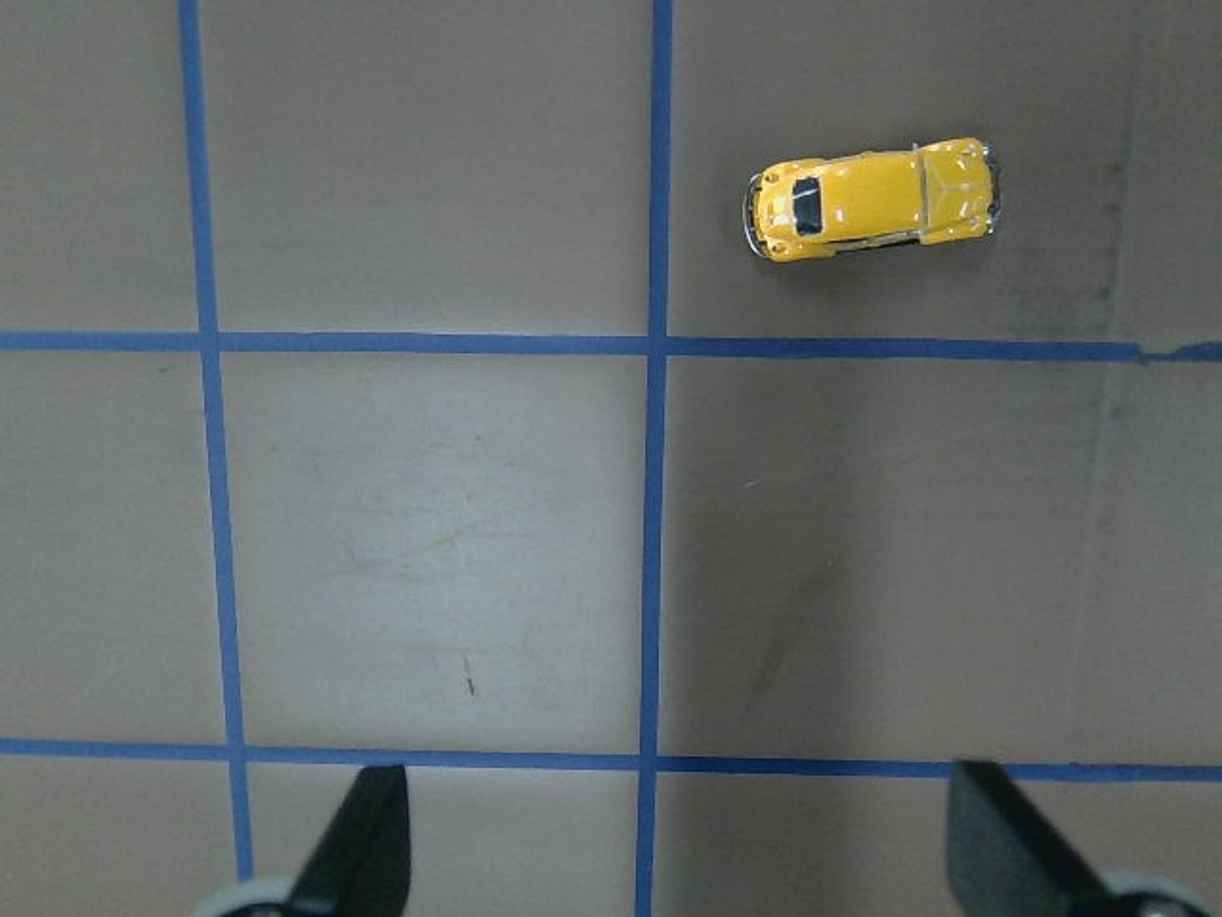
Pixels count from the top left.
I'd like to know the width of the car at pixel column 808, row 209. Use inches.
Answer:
It's about 1.8 in across.
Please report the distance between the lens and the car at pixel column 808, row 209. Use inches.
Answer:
About 16.5 in from the camera.
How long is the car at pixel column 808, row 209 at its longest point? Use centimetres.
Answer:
Around 12.6 cm long.
